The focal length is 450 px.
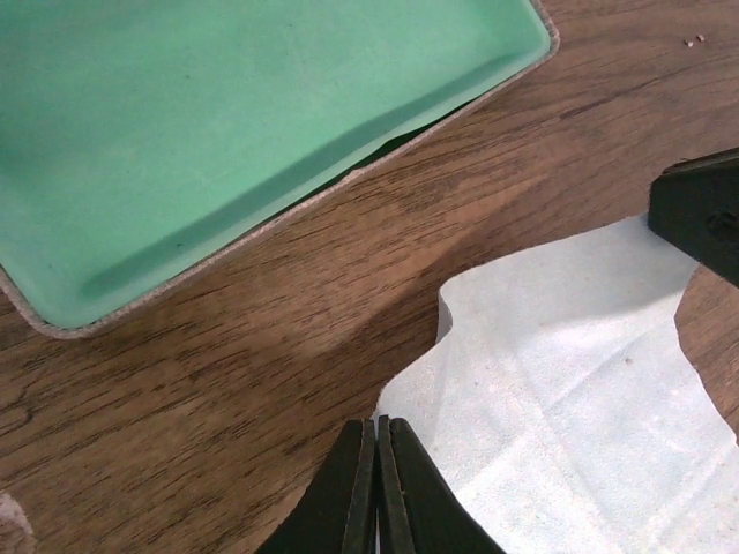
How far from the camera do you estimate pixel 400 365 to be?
0.417 feet

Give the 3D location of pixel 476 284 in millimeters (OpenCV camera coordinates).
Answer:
(31, 1, 139)

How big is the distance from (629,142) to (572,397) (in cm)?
9.8

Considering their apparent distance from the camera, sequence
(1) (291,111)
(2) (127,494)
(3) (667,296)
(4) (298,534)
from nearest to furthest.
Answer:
(4) (298,534) → (2) (127,494) → (1) (291,111) → (3) (667,296)

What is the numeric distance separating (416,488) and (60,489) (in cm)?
8.5

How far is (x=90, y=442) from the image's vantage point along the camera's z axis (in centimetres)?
10.1

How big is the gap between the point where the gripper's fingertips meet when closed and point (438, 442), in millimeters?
38

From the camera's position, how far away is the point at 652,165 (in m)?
0.170

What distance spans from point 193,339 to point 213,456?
2.9 cm

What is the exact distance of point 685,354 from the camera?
16.1 centimetres

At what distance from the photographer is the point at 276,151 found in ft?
0.403

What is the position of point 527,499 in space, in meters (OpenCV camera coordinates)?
(0.045, 0.065, 0.133)

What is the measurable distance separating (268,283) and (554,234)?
3.74 inches

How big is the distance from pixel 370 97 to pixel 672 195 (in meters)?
0.085

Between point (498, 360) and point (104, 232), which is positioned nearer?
point (104, 232)

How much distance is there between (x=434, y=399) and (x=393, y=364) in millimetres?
16

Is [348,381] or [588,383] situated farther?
[588,383]

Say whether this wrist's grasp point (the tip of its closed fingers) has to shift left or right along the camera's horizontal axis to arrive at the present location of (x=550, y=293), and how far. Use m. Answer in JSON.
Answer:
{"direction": "right", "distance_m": 0.056}

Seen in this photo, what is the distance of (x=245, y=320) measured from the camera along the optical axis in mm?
116

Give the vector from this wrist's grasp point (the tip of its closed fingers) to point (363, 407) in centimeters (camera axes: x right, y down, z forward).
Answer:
(-0.4, 0.0, 2.7)

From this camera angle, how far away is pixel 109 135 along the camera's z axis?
110 mm

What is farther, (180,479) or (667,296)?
(667,296)

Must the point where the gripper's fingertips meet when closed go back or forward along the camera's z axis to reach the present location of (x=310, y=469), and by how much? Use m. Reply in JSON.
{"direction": "forward", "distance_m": 0.020}

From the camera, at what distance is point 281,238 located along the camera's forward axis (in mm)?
122

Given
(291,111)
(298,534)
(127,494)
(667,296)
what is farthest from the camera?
(667,296)

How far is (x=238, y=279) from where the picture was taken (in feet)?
0.383

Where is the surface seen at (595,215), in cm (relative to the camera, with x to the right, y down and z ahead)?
(7.7, -2.3, 15.7)
